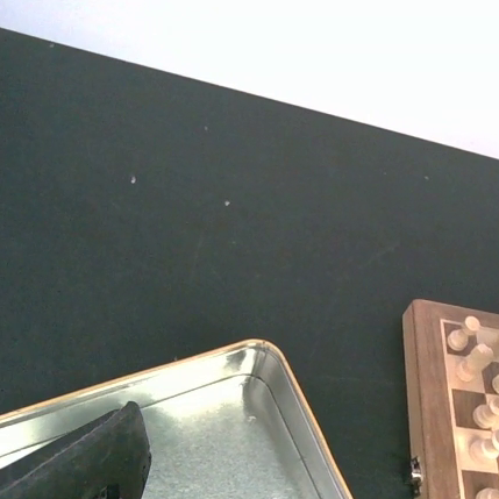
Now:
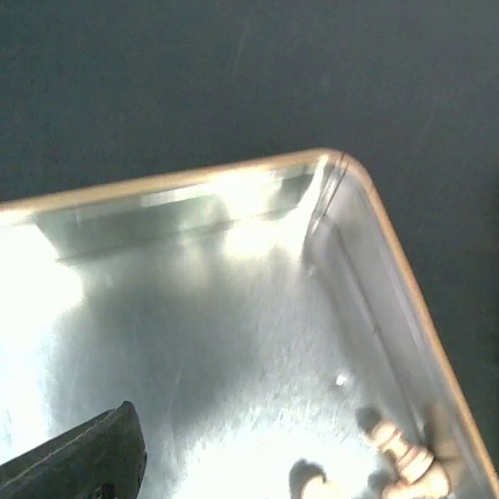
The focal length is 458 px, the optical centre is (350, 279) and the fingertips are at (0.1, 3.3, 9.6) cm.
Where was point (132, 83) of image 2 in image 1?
[118, 294]
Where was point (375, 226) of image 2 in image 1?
[290, 386]
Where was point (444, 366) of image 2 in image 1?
[345, 486]
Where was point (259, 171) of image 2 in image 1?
[208, 357]
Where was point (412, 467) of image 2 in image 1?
out of view
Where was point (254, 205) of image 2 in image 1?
[206, 377]
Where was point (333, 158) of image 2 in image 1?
[258, 344]
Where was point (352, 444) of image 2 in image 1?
out of view
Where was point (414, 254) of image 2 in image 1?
[327, 399]
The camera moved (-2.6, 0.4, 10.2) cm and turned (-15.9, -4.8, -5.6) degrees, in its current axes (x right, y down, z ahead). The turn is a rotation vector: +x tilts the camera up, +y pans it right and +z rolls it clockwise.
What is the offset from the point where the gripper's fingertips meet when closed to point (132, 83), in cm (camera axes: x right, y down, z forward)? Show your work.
Same point in image 1: (118, 294)
Lens distortion: small
Corrected for the turn = (118, 294) rotated by (15.9, 4.8, 5.6) degrees = (163, 145)
Shift in y = 145 - 83 = 62 px
Pixels from centre = 145 - 279 = -134 px
Depth = (focal length * move down - pixels from centre * move ahead) / shift = (458 * 0.4 - (-134) * 10.2) / 62 = (183.2 - (-1366.8)) / 62 = 1550 / 62 = 25.0 cm
Right of the camera: about -12.1 cm
Down from the camera: about -10.9 cm
Offset = (right, down, depth) - fingertips = (-12.1, -10.9, 25.0) - (0.1, 3.3, 9.6) = (-12.2, -14.2, 15.4) cm
Is that point where the fingertips would close? no
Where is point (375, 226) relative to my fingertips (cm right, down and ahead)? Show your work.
Same point in image 1: (290, 386)
Lens distortion: small
Corrected for the turn = (290, 386) rotated by (15.9, 4.8, 5.6) degrees = (326, 253)
Shift in x = 326 - 375 = -49 px
Pixels from centre = 326 - 350 = -24 px
Depth = (focal length * move right - pixels from centre * move ahead) / shift = (458 * (-2.6) - (-24) * 10.2) / (-49) = (-1190.8 - (-244.8)) / (-49) = -946 / (-49) = 19.3 cm
Right of the camera = (x - centre x) * depth / focal length = (375 - 350) * 19.3 / 458 = 1.1 cm
Down from the camera = (y - centre y) * depth / focal length = (226 - 279) * 19.3 / 458 = -2.2 cm
Offset = (right, down, depth) - fingertips = (1.1, -2.2, 19.3) - (0.1, 3.3, 9.6) = (1.0, -5.5, 9.7) cm
Is that point where the fingertips would close? no
